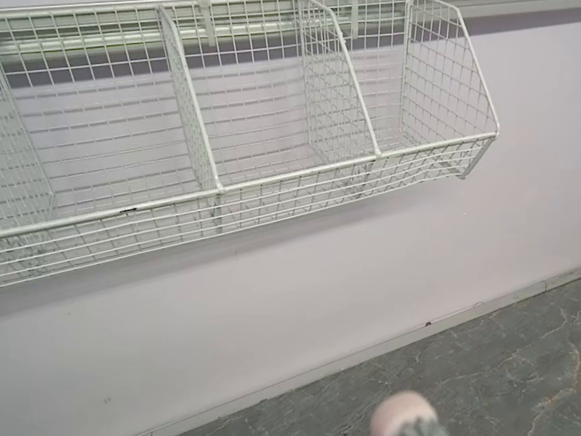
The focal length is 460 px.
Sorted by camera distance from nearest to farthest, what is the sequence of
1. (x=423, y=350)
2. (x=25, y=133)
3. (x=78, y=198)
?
(x=25, y=133)
(x=78, y=198)
(x=423, y=350)

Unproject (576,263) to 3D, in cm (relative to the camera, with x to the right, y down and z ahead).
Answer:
(47.5, 7.0, 69.0)

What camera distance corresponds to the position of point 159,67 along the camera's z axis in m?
0.431

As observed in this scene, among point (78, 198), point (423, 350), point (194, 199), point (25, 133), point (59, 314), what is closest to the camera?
point (194, 199)

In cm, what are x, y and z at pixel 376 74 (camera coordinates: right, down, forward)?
(9.3, -13.9, 48.1)

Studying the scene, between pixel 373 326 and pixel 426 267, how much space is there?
104 mm

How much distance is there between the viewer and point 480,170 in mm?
574

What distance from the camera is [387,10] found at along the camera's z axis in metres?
0.426

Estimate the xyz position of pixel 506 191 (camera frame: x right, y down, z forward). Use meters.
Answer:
(0.300, -0.035, 0.598)

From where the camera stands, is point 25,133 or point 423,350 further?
point 423,350

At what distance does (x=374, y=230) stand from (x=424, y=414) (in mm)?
496

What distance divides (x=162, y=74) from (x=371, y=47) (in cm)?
19.5

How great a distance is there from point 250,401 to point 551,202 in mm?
488

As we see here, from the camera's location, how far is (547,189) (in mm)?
618

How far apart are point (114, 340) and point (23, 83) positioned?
236mm

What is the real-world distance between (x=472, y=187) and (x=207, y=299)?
351mm

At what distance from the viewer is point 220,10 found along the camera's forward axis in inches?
15.54

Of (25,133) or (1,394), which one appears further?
(1,394)

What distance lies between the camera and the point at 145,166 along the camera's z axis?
45.9cm

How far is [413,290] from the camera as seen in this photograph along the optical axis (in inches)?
23.95

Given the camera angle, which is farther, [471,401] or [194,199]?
[471,401]

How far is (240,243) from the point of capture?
51.8 cm

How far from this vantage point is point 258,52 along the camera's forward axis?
1.460ft
